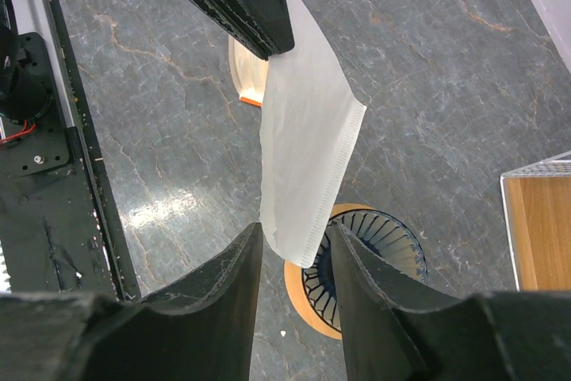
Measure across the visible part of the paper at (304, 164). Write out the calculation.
Actual size ≈ 11.3 cm
Opposite edges: (289, 261), (324, 37)
Size in pixels = √((324 - 289)² + (261 - 37)²) = 227 px
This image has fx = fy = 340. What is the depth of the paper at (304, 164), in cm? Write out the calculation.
Distance = focal length · actual size / size in pixels = 340 · 11.3 / 227 = 16.9 cm
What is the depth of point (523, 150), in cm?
50.2
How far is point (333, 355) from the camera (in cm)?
42.7
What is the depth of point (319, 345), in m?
0.428
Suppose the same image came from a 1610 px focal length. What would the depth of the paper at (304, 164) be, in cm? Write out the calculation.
Distance = focal length · actual size / size in pixels = 1610 · 11.3 / 227 = 80.1 cm
